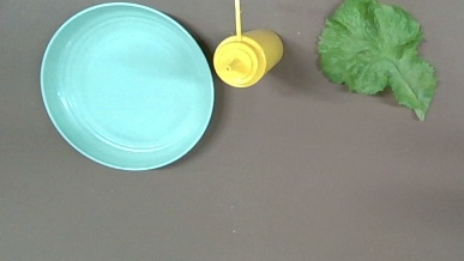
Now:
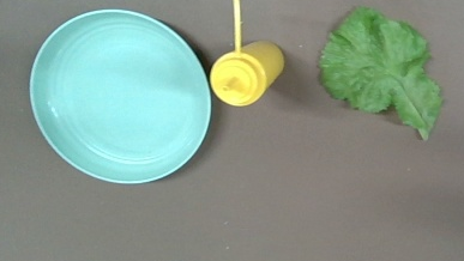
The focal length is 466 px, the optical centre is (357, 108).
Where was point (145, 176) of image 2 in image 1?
[153, 163]
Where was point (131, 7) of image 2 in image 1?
[135, 0]
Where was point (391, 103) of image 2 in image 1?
[387, 85]
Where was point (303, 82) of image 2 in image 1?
[302, 67]
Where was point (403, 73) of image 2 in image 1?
[398, 56]
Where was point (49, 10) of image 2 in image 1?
[57, 5]
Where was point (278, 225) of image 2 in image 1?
[282, 207]
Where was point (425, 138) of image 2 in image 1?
[421, 118]
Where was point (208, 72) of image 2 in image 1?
[210, 58]
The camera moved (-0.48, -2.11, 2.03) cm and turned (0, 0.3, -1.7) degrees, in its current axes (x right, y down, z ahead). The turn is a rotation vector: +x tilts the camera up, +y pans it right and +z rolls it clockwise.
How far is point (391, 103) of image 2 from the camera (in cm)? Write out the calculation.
Match in image 1: (387, 85)
Lens distortion: small
Without the rotation = (387, 85) rotated by (0, -0.3, 1.7) degrees = (385, 86)
Disparity in y = 86 - 103 = -17 px
Pixels from centre = 86 - 108 = -22 px
Depth = (focal length × move down - pixels from centre × move ahead) / disparity = (466 × (-2.11) - (-22) × 2.03) / (-17) = (-983.26 - (-44.66)) / (-17) = -938.6 / (-17) = 55.2 cm
